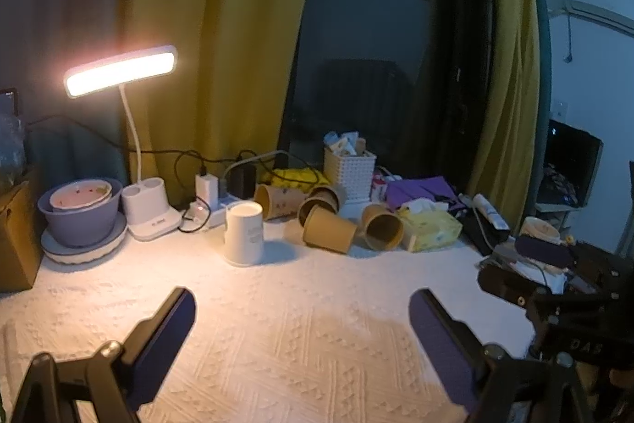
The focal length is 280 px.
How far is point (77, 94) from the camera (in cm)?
24.1
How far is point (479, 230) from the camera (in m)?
0.513
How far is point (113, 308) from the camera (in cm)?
29.0
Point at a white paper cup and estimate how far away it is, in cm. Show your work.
Location: (244, 233)
Edges: (242, 200), (242, 266)
Span in the image = 266 − 200 = 66 px
Physical span ≈ 10.0 cm
Distance from the camera = focal length × physical span ÷ span in the image = 280 × 10.0 ÷ 66 = 42.4 cm
